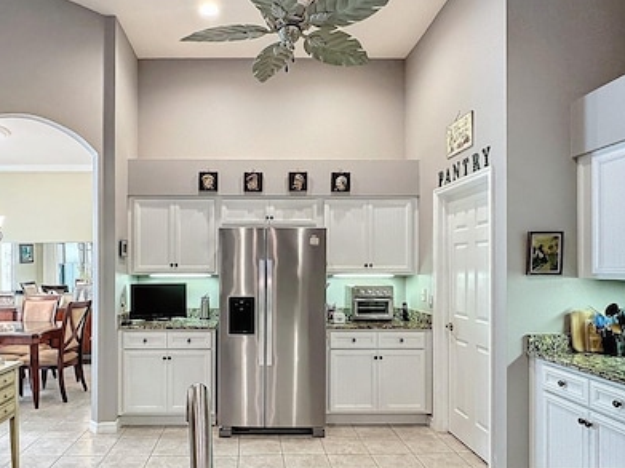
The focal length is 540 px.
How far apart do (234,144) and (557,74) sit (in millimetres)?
3102

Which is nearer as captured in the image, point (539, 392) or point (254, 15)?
point (539, 392)

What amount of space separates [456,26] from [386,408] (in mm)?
3229

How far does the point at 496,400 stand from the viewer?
3555 mm

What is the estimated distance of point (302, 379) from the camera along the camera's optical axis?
4.62 m

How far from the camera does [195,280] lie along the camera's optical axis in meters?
5.42

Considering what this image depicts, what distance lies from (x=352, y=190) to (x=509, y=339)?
2.29m

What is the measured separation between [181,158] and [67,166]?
158 inches

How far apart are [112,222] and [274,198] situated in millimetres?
1549

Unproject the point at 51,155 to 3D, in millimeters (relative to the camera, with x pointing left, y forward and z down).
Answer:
(3844, 7629, -1154)

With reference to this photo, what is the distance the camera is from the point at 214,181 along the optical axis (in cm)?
513

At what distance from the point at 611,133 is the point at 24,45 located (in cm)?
401

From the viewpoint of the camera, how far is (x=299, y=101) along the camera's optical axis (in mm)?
5722

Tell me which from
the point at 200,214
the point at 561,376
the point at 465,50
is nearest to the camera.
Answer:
the point at 561,376

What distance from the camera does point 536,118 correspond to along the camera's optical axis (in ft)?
11.6

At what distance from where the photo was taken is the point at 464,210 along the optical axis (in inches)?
176

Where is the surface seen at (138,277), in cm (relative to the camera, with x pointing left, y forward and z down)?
(177, 526, 44)

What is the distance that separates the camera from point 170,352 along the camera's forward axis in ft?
15.3

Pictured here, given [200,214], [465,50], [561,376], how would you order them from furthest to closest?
1. [200,214]
2. [465,50]
3. [561,376]

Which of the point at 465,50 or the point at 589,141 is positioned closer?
the point at 589,141

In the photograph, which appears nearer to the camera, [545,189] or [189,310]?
[545,189]

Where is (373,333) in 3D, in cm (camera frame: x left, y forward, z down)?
(-53, 491, 90)

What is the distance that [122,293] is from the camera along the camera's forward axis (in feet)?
15.6
